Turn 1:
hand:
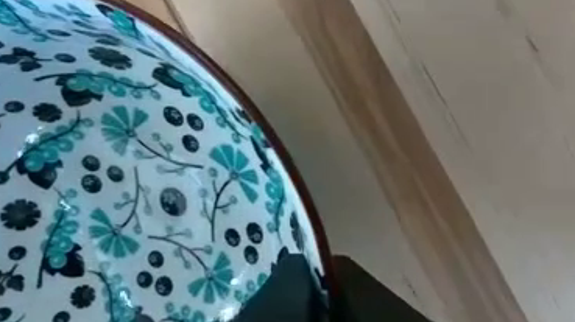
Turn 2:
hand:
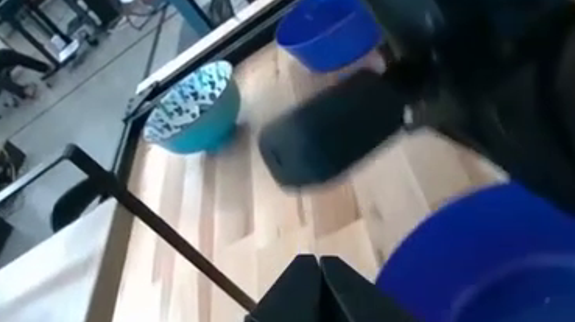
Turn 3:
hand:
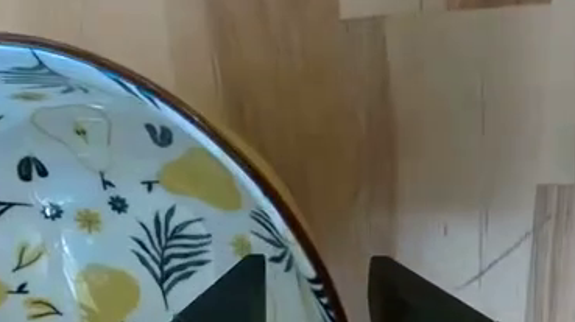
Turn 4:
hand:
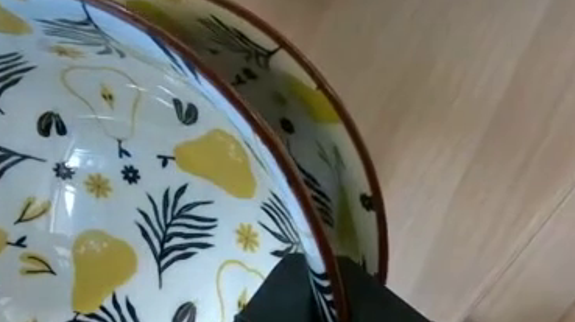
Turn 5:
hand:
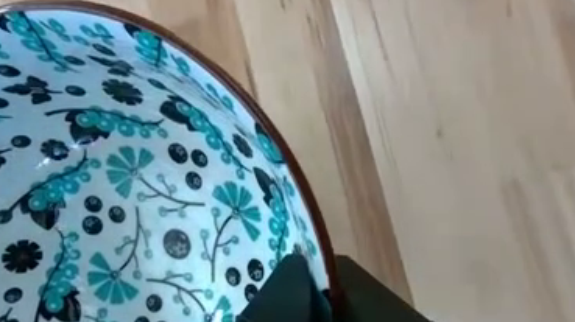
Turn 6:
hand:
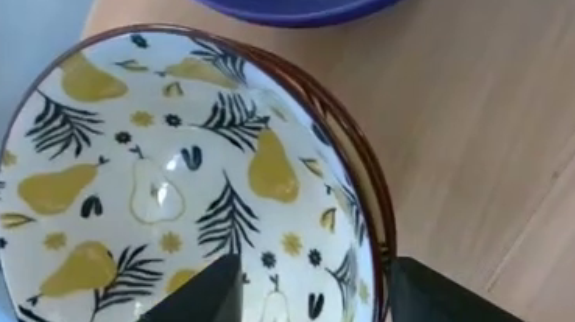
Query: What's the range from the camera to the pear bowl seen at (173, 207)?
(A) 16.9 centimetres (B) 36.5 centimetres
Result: A
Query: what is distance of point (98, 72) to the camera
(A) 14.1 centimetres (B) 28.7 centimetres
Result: A
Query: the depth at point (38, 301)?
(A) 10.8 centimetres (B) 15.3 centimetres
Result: B
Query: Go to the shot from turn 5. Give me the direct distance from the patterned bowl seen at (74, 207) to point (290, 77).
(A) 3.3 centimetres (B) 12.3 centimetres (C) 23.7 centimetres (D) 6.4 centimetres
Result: B
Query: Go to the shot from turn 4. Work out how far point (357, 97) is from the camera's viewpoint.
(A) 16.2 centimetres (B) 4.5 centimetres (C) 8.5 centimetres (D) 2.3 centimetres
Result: A
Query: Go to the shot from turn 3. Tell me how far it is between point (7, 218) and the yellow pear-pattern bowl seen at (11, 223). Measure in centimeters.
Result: 0.2 centimetres.
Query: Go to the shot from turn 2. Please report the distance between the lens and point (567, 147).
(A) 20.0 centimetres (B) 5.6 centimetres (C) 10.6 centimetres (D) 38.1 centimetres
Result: A
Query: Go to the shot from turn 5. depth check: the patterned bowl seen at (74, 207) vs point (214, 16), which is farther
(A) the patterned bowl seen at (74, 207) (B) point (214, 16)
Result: B
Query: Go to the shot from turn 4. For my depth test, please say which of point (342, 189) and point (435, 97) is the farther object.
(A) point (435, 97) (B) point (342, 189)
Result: A
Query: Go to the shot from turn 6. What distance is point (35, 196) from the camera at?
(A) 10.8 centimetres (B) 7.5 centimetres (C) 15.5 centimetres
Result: C
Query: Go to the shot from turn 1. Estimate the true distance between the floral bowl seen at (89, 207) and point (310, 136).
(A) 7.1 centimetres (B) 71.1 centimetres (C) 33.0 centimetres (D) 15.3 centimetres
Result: A
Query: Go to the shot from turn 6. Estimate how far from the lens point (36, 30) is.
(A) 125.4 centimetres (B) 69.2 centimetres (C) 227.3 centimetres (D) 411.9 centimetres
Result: A
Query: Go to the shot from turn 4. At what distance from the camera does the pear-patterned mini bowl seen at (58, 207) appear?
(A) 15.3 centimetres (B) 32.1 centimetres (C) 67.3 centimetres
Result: A
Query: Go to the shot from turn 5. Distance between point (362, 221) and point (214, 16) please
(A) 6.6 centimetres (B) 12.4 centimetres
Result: B
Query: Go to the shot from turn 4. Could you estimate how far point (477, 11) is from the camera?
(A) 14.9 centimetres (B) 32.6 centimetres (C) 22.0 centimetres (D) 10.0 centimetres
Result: A
